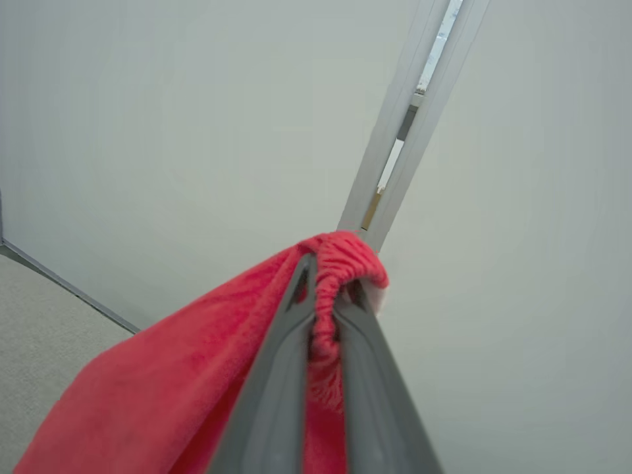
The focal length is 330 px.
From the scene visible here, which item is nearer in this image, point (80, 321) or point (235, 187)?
point (80, 321)

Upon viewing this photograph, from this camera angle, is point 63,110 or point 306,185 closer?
point 306,185

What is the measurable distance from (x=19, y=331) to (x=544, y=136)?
27.10 inches

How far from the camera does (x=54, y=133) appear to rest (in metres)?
0.716

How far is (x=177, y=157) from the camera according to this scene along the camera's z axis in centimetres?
61.9

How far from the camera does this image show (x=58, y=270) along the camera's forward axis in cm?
82.1

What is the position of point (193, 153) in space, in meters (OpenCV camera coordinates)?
(-0.229, -0.158, 0.605)

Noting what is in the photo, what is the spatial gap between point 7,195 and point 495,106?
113.5 centimetres

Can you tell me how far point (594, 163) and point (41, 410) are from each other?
0.677m

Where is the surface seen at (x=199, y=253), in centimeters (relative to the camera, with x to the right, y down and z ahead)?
(-23.5, 3.3, 65.5)

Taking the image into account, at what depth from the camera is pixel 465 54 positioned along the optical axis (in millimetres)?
432

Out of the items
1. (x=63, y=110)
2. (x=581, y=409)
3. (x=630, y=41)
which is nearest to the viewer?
(x=630, y=41)

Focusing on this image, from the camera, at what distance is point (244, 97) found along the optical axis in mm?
547

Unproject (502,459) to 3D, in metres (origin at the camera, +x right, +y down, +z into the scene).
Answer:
(0.315, 0.376, 0.541)

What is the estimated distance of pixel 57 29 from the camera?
0.643m

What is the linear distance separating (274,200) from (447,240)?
0.292 meters

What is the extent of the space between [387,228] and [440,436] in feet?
1.250

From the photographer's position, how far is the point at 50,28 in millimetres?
649

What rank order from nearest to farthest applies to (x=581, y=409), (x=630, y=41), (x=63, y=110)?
1. (x=630, y=41)
2. (x=581, y=409)
3. (x=63, y=110)

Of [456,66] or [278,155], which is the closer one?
[456,66]

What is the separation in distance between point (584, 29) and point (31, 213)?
1.164 metres

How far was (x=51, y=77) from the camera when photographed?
681mm

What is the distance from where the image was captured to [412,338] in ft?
1.790
